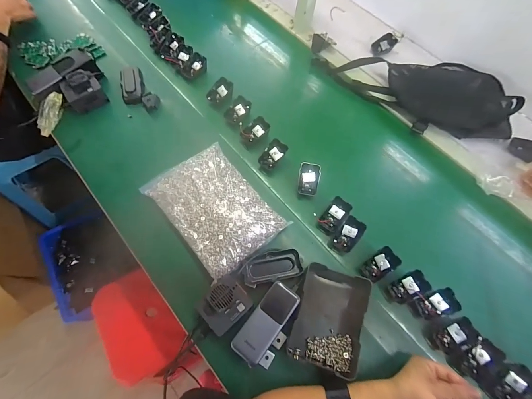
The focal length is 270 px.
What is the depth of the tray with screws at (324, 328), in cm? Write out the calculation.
Edge pixels: (339, 272), (320, 367)
Actual size ≈ 17.3 cm
Size in pixels = sqrt((339 - 320)^2 + (367 - 272)^2) = 97 px
Depth = focal length * actual size / size in pixels = 270 * 17.3 / 97 = 48.2 cm
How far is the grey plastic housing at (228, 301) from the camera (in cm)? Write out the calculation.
Edge pixels: (204, 321), (241, 285)
Actual size ≈ 8.9 cm
Size in pixels = sqrt((241 - 204)^2 + (321 - 285)^2) = 52 px
Depth = focal length * actual size / size in pixels = 270 * 8.9 / 52 = 46.2 cm
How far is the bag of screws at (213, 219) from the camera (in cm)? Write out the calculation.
Edge pixels: (178, 164), (253, 253)
Actual size ≈ 23.6 cm
Size in pixels = sqrt((253 - 178)^2 + (253 - 164)^2) = 116 px
Depth = focal length * actual size / size in pixels = 270 * 23.6 / 116 = 54.9 cm
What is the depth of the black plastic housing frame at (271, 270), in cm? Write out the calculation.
Edge pixels: (242, 274), (300, 258)
Actual size ≈ 11.6 cm
Size in pixels = sqrt((300 - 242)^2 + (274 - 258)^2) = 60 px
Depth = focal length * actual size / size in pixels = 270 * 11.6 / 60 = 52.2 cm
